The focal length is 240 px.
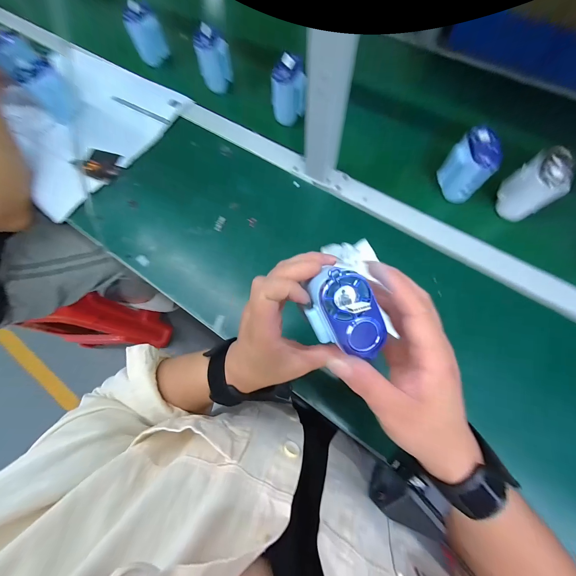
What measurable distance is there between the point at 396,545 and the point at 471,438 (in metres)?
0.099

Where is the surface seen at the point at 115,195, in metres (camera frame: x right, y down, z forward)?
(-0.305, -0.165, 0.429)

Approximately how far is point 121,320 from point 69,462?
2.836 ft

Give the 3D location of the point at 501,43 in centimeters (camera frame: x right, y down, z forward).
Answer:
(42.6, -48.8, 48.3)

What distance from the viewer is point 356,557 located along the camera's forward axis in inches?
6.51

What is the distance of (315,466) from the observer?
0.736 ft

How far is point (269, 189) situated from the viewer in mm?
499

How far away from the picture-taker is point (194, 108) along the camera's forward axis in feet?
1.651

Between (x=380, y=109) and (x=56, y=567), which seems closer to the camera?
(x=56, y=567)

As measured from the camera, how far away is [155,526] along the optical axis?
5.96 inches

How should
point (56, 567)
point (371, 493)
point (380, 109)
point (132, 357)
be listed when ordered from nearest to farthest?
1. point (56, 567)
2. point (371, 493)
3. point (132, 357)
4. point (380, 109)

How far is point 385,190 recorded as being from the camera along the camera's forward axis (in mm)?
739

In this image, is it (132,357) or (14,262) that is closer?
(132,357)

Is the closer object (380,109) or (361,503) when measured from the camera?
(361,503)

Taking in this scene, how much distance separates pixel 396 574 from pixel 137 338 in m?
1.098

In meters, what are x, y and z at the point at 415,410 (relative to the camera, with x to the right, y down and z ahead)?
(0.084, 0.081, 0.160)

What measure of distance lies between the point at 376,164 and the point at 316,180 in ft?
1.310

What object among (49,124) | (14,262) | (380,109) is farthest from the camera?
(380,109)

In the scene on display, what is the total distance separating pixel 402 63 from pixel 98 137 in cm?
69.8

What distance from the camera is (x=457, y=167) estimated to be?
1.199ft

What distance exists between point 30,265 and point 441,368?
77.9 centimetres

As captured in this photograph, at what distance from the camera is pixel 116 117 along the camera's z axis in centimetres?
53.3

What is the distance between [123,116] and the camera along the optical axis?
54.0 centimetres
